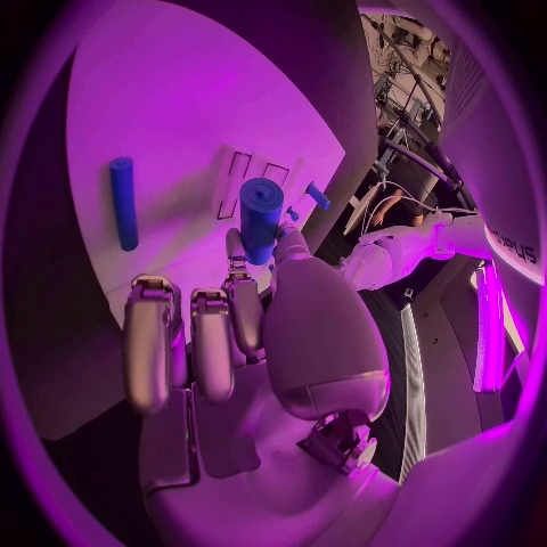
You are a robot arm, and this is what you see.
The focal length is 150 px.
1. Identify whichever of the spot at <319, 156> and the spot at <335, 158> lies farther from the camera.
The spot at <335, 158>
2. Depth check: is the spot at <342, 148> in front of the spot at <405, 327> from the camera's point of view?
Yes
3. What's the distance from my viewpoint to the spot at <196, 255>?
16.3 cm
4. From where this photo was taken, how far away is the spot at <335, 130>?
19.3 cm
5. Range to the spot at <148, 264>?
11.8 cm
